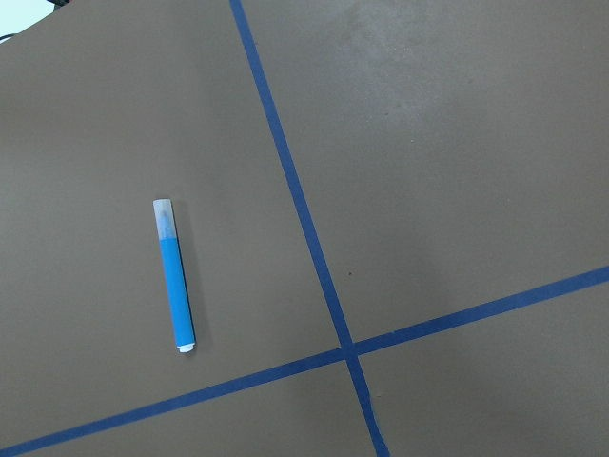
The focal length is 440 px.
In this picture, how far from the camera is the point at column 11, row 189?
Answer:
around 0.444 m
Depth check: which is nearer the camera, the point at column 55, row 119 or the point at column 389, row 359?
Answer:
the point at column 389, row 359
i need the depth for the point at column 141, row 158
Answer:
around 0.408 m
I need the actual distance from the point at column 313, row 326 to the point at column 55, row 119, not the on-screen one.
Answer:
around 0.326 m
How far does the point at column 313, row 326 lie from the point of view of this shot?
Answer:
around 0.356 m
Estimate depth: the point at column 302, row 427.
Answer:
around 0.354 m
